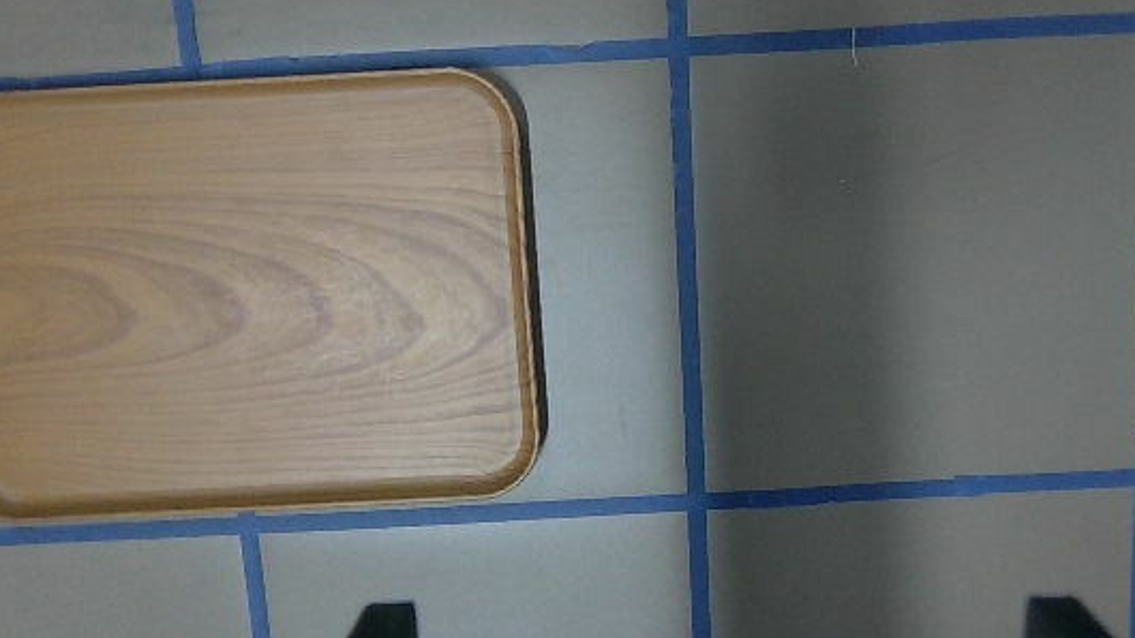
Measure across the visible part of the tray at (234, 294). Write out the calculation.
Physical size ≈ 22.4 cm
Opposite edges: (227, 83), (248, 506)
Apparent size = sqrt((248 - 227)^2 + (506 - 83)^2) = 424 px
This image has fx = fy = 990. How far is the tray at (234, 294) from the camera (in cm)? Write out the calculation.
Distance = focal length * physical size / apparent size = 990 * 22.4 / 424 = 52.3 cm
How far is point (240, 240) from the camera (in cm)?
50.9
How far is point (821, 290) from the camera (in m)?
0.52
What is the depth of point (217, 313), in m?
0.52
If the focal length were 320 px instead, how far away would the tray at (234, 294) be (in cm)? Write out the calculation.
Distance = focal length * physical size / apparent size = 320 * 22.4 / 424 = 16.9 cm
